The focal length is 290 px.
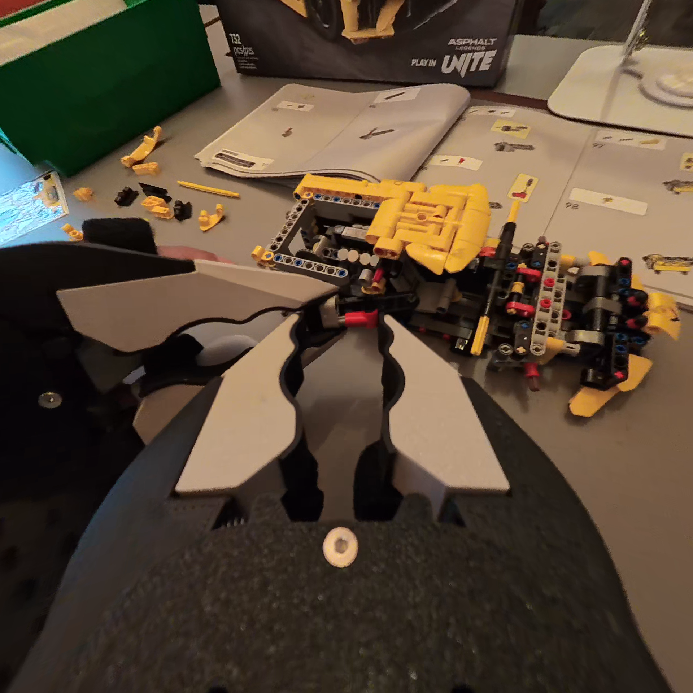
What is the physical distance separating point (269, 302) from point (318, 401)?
0.293ft

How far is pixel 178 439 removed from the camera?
73 millimetres

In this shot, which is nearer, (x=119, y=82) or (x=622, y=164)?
(x=622, y=164)

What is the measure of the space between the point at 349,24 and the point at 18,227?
0.454m

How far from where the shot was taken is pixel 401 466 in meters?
0.069

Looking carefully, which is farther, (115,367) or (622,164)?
(622,164)

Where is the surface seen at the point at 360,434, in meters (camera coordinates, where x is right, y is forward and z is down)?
(0.008, 0.178, 0.053)

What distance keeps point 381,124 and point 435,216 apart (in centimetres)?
22.3

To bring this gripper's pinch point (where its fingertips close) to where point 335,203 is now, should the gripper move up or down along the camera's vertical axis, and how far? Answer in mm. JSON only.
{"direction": "up", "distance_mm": 92}

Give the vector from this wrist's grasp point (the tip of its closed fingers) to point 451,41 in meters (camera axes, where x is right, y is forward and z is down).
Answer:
(0.117, 0.171, -0.324)

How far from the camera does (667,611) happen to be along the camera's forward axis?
12.5 centimetres

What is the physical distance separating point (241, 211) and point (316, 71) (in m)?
0.277

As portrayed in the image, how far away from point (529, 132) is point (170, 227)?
0.372 metres

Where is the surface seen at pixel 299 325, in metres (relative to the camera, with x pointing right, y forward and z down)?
(-0.020, 0.123, -0.009)

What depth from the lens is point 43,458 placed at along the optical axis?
0.103 meters

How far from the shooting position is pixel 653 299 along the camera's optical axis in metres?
0.160

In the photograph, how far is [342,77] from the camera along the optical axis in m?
0.397

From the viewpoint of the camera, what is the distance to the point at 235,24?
0.400m

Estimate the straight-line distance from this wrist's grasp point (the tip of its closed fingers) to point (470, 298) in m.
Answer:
0.099

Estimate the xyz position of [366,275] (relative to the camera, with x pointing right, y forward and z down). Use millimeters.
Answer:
(12, 177, -43)

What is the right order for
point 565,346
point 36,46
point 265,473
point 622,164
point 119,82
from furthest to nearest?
point 36,46, point 119,82, point 622,164, point 565,346, point 265,473

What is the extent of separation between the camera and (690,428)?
0.156 metres

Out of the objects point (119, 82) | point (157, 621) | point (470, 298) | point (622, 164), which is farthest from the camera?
point (119, 82)

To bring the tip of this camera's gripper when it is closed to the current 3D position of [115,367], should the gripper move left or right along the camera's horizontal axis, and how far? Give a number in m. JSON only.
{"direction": "left", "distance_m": 0.093}

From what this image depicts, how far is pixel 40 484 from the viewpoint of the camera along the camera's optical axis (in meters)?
0.105

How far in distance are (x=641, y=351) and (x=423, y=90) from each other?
1.111ft
